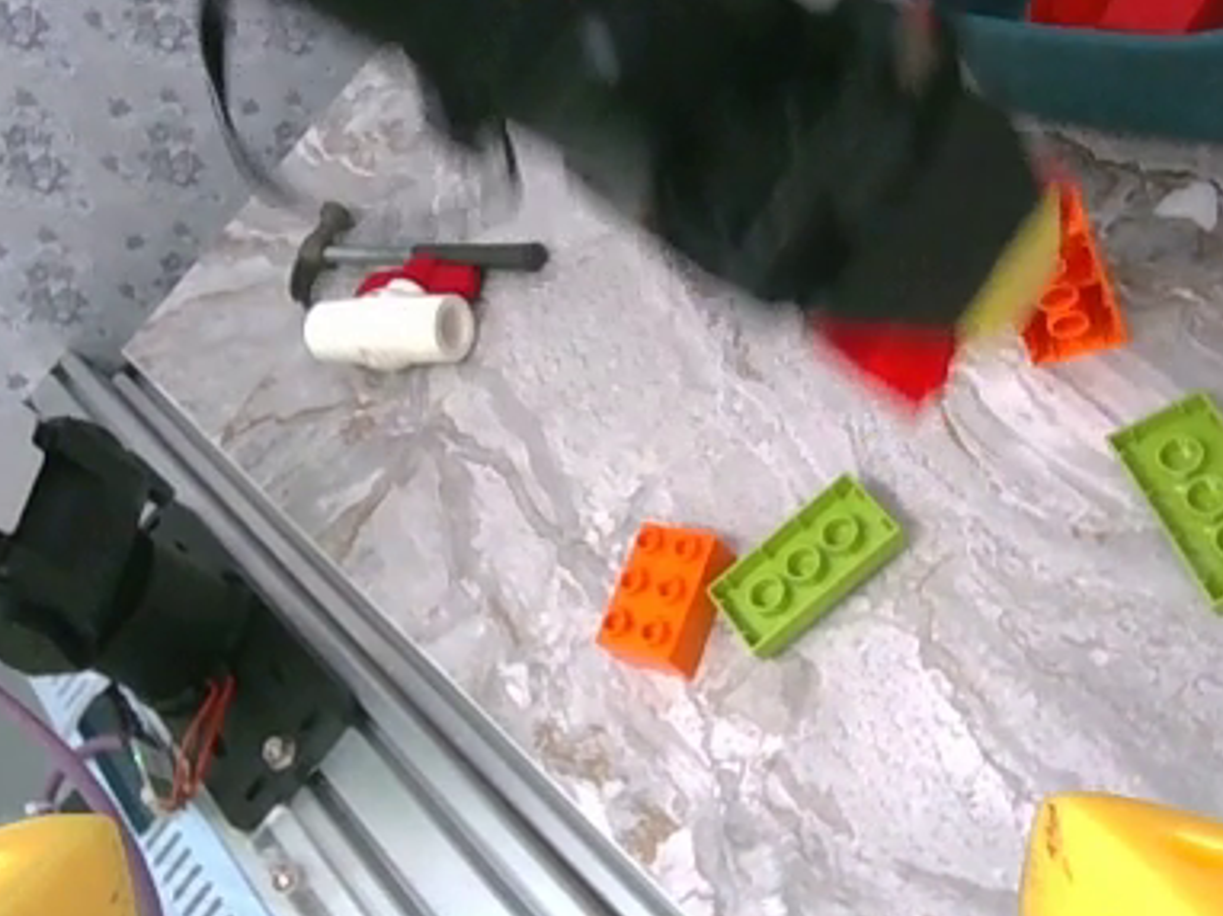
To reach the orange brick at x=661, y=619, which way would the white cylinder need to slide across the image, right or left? right
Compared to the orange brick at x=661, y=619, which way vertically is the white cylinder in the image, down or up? up
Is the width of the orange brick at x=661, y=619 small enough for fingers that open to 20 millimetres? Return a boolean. false
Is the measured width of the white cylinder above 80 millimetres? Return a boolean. false
